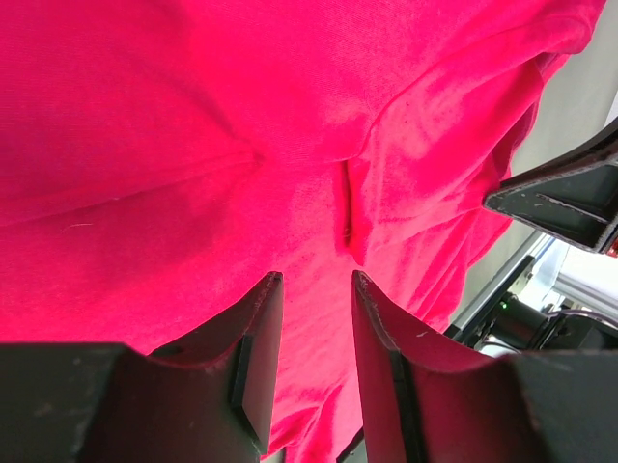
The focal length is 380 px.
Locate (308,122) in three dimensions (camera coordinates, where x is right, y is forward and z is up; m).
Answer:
(-0.002, 0.157, 0.045)

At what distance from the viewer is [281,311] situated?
135 millimetres

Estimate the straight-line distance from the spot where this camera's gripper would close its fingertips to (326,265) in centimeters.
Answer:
6.9

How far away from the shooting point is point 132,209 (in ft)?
0.414

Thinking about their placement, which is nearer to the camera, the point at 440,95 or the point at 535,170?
the point at 440,95

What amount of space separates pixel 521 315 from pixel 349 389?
12.41 inches

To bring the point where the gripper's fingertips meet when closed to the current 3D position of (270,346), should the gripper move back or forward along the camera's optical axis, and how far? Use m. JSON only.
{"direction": "back", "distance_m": 0.045}

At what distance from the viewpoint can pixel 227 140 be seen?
0.446 feet

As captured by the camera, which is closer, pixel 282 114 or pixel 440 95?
pixel 282 114

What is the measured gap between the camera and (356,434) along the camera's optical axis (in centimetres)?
39.5

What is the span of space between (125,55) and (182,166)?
0.038 m

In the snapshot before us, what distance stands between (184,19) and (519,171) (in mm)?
353

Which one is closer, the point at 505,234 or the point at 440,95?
the point at 440,95

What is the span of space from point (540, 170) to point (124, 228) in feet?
0.926

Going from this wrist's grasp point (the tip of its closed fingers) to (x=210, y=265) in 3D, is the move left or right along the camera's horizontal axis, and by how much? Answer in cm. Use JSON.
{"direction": "left", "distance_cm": 4.5}

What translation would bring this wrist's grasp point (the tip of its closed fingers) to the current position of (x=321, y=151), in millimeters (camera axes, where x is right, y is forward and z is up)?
(2, 19, 55)

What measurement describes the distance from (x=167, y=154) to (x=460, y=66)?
168mm

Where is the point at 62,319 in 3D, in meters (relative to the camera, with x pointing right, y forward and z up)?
(-0.086, 0.127, -0.030)

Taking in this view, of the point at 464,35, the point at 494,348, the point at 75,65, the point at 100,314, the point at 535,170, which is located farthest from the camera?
the point at 494,348

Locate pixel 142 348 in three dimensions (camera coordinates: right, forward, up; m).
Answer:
(-0.071, 0.156, -0.048)

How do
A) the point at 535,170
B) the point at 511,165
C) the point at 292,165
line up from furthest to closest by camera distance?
the point at 511,165
the point at 535,170
the point at 292,165

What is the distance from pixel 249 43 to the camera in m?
0.124

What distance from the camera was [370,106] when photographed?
0.175 m

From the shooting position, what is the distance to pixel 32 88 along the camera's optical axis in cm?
9.2

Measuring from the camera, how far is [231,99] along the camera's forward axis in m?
0.129

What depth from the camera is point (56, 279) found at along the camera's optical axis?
11.9 cm
